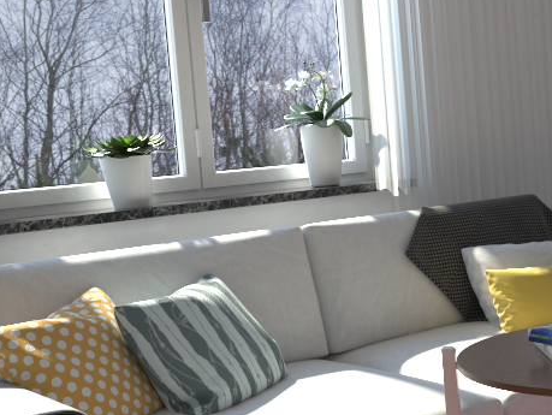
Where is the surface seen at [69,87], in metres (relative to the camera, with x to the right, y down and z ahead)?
(-0.66, -0.38, 3.49)

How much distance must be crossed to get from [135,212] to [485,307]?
1.15 m

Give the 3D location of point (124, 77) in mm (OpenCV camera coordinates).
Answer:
(-497, -429, 3590)

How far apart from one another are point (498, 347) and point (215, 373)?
2.74 ft

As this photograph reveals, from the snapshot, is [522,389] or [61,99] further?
[61,99]

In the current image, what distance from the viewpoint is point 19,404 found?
2198 mm

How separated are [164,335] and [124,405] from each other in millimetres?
197

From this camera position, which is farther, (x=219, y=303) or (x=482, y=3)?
(x=482, y=3)

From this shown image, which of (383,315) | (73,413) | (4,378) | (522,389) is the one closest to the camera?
(522,389)

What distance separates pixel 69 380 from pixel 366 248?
3.91ft

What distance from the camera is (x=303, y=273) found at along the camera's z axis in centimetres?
322

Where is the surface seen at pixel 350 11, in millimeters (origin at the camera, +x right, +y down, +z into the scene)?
(284, -744, 4039)

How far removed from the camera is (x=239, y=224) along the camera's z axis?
3533 mm

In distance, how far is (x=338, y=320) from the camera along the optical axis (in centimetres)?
327

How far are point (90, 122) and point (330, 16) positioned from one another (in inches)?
41.4

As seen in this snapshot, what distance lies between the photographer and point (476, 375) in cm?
182

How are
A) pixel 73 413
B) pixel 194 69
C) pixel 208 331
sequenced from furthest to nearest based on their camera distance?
pixel 194 69
pixel 208 331
pixel 73 413

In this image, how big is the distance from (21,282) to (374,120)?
147 cm

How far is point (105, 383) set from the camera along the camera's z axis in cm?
253

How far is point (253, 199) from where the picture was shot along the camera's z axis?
11.6 feet

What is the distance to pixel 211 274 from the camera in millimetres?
3032

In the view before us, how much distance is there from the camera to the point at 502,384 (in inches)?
68.9

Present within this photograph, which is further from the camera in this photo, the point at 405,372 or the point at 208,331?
the point at 405,372
